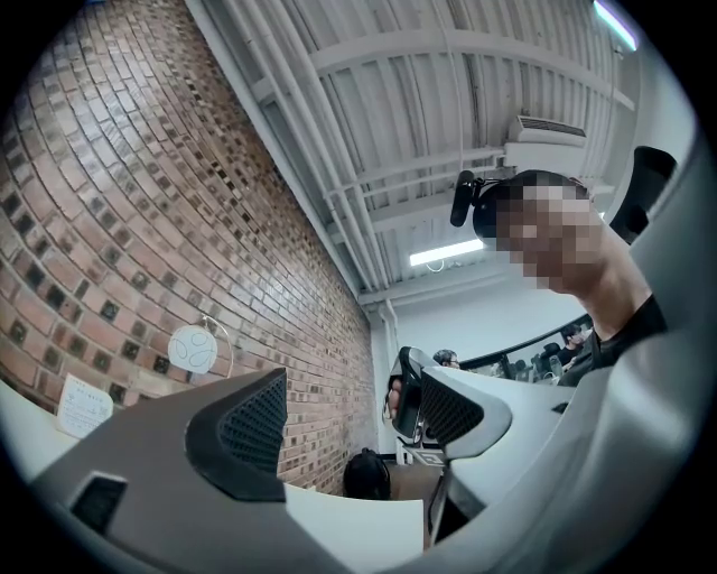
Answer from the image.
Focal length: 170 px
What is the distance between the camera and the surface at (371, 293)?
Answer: About 294.2 centimetres.
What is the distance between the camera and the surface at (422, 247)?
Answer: About 266.1 centimetres.
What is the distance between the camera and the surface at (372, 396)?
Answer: About 244.6 centimetres.
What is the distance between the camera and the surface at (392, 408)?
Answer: About 19.2 centimetres.
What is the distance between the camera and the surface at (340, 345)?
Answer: About 165.5 centimetres.
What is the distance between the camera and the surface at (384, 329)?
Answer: About 335.5 centimetres.
